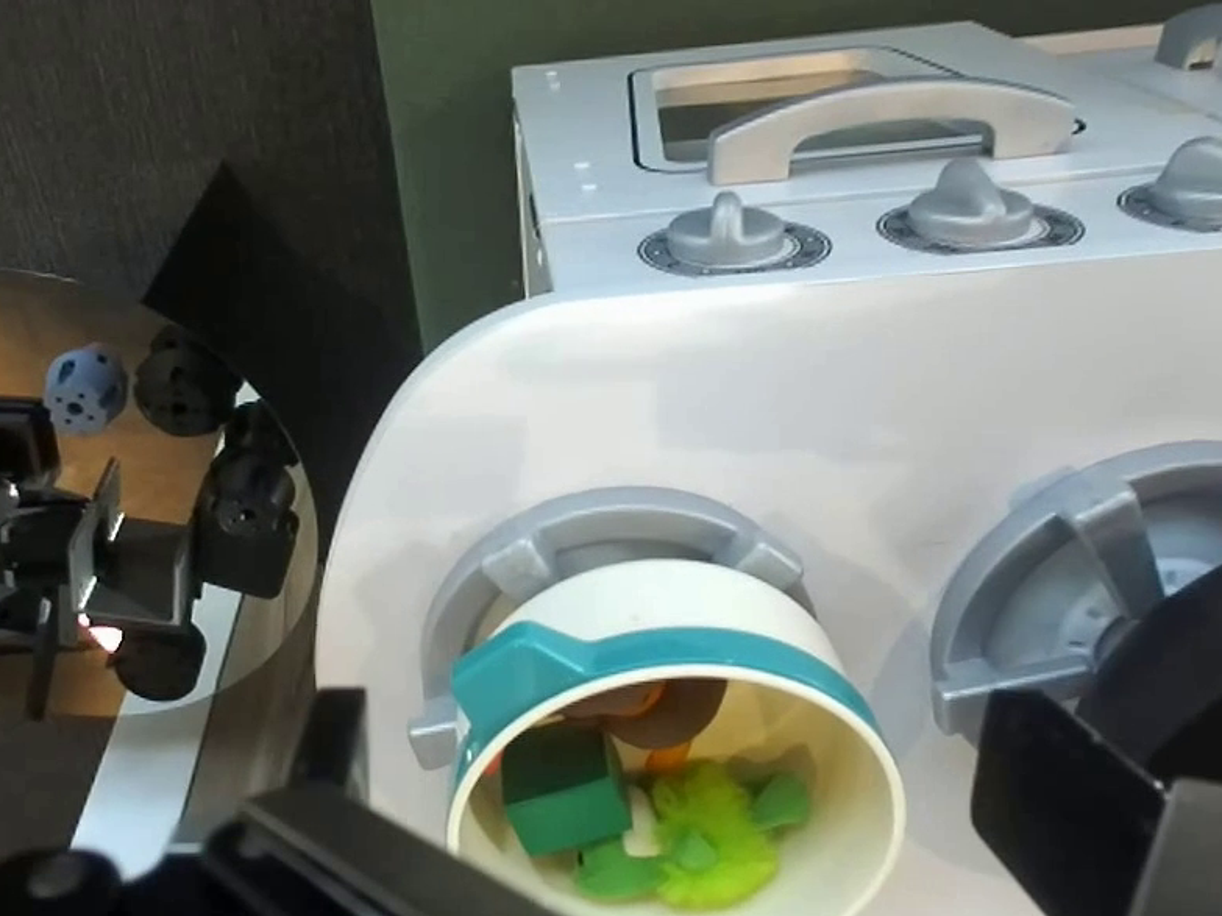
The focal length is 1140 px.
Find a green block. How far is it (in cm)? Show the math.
Pixel: (557, 766)
Edges: (505, 798), (620, 775)
Size in the image = √((620 - 505)² + (798 - 775)²) = 117 px
Physical size ≈ 3.5 cm
Depth = focal length × physical size / size in the image = 1140 × 3.5 / 117 = 34.1 cm
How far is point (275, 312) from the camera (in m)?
1.232
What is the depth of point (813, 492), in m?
0.349
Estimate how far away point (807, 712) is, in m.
0.349
